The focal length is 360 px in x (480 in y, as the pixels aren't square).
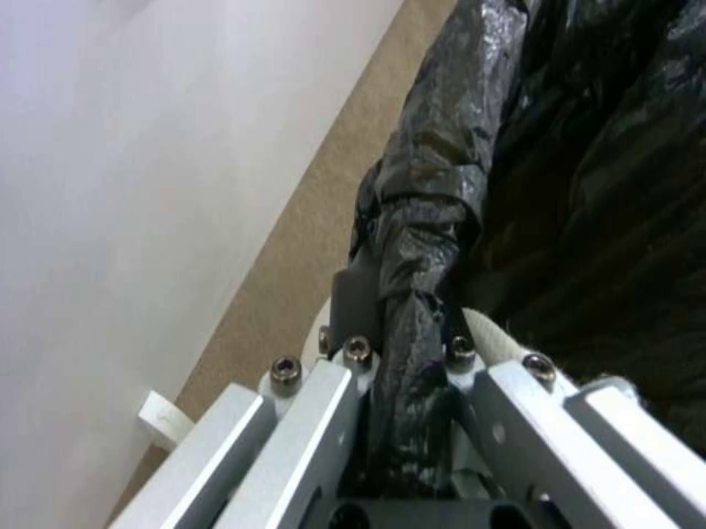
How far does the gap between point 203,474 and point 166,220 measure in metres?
0.257

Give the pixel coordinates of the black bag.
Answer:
(427,242)

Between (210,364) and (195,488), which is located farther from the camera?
(210,364)

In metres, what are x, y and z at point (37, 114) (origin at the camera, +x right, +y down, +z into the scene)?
(-0.136, -0.048, 0.157)

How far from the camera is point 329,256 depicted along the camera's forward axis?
626 millimetres

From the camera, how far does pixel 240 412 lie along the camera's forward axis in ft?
0.257

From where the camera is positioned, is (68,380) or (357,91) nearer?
(68,380)

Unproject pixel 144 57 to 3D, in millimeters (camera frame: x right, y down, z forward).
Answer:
(-118, -88, 205)

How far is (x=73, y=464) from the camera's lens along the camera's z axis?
0.940 feet

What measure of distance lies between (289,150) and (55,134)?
378 millimetres

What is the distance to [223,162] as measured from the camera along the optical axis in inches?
13.64

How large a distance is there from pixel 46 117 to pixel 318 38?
381mm

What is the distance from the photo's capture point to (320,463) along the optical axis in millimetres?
73

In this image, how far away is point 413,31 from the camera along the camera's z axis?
3.285 feet

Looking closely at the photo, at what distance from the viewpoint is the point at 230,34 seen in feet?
0.923

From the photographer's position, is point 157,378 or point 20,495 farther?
point 157,378

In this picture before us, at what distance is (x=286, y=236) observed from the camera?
23.94 inches

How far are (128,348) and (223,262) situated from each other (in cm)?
15.5
